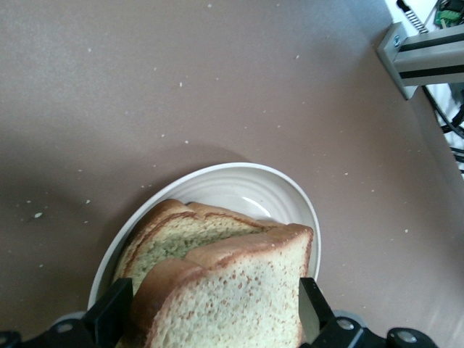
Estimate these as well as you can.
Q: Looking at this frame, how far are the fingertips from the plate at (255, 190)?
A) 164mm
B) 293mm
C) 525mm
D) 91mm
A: D) 91mm
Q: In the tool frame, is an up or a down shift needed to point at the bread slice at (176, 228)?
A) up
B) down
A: A) up
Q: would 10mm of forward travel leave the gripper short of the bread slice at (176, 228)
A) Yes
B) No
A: A) Yes
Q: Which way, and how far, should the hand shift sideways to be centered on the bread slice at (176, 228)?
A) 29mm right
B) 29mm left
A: B) 29mm left
